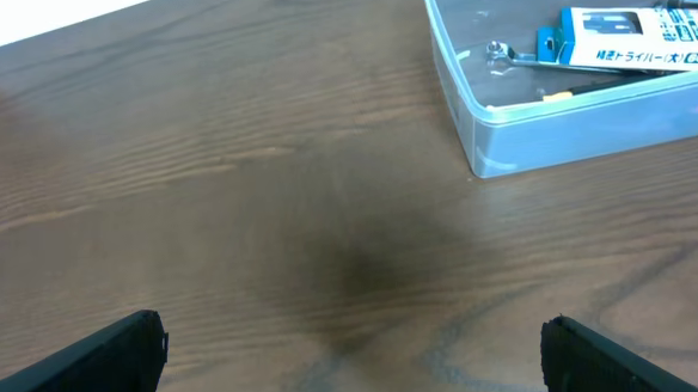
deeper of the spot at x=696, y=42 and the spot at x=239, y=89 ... spot at x=239, y=89
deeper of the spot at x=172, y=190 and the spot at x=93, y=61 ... spot at x=93, y=61
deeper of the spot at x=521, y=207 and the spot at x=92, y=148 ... spot at x=92, y=148
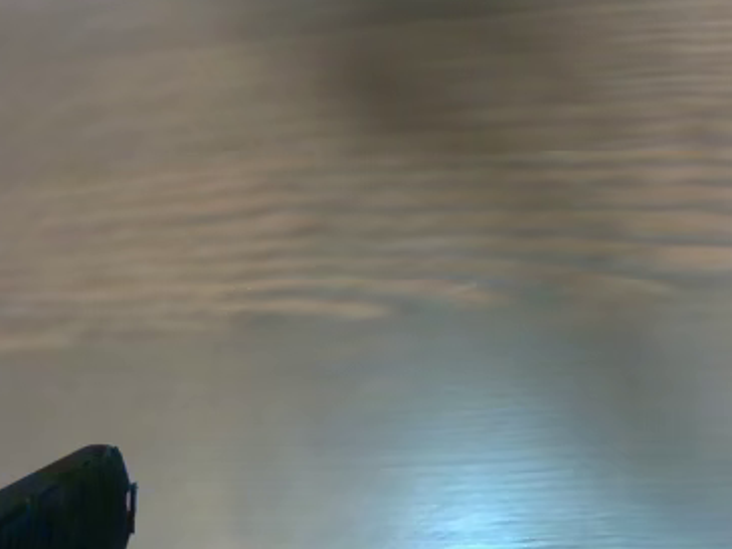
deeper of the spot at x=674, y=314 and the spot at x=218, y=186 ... spot at x=218, y=186
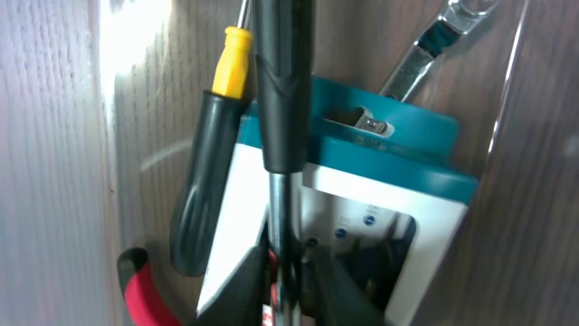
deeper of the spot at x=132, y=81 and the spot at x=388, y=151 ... spot at x=132, y=81
